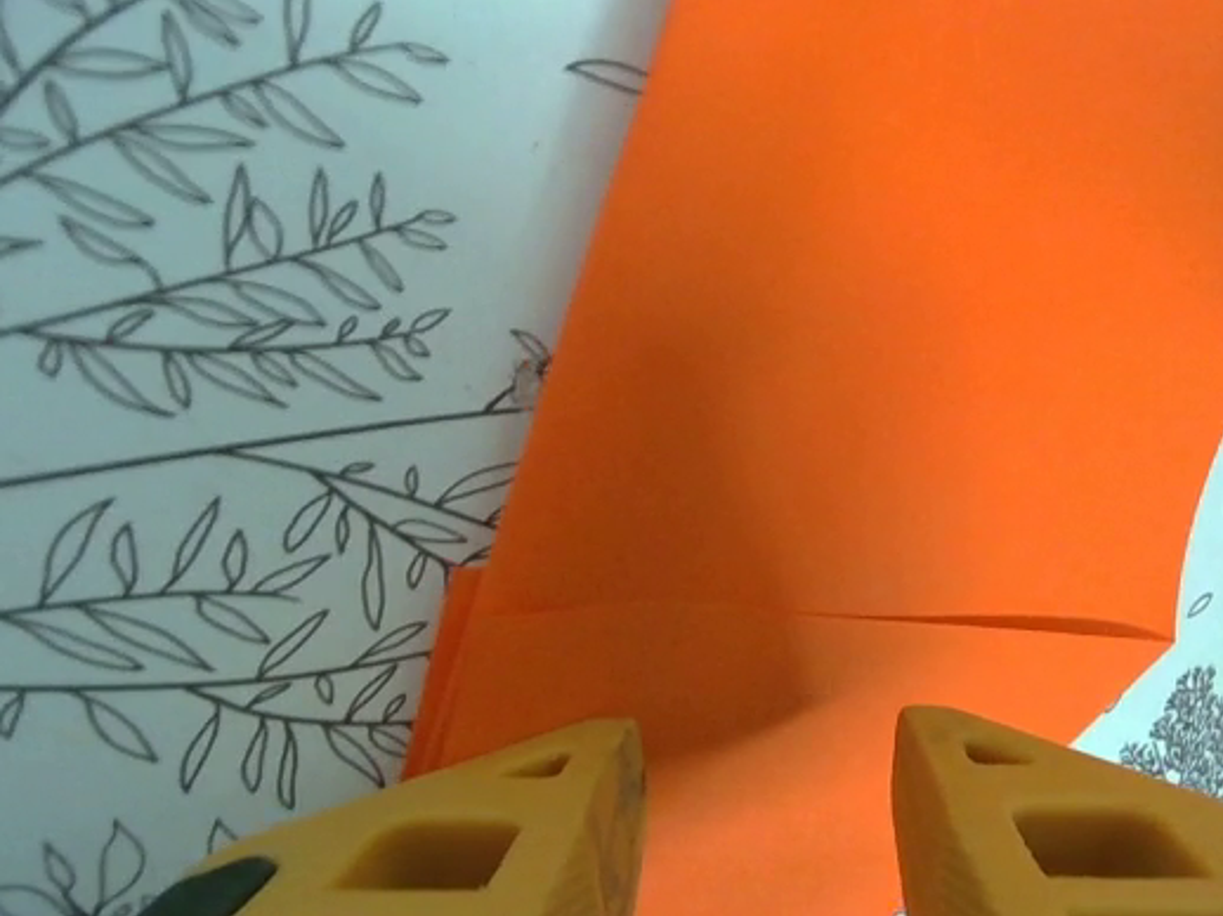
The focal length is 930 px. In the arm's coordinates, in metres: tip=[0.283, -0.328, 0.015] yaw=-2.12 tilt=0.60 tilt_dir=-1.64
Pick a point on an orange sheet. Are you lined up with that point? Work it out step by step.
Orange sheet: at (995, 116)
Going straight down, the gripper lands at: (733, 730)
Offset right in the picture ≈ 0.034 m
Offset up in the picture ≈ 0.064 m
Picture right, in the arm's axes = (cos(yaw), sin(yaw)) = (cos(-2.12), sin(-2.12)) = (-0.522, -0.853)
Picture up, in the arm's axes = (-sin(yaw), cos(yaw)) = (0.853, -0.522)
Move = offset right × picture right + offset up × picture up = 0.034 × (-0.522, -0.853) + 0.064 × (0.853, -0.522) = (0.037, -0.062) m
New position = tip + move = (0.283, -0.328) + (0.037, -0.062) = (0.320, -0.390) m
Distance to move = √(0.037² + (-0.062)²) = 0.072 m
Lined up (within 0.02 m)? 0.072 ≥ 0.02, so no
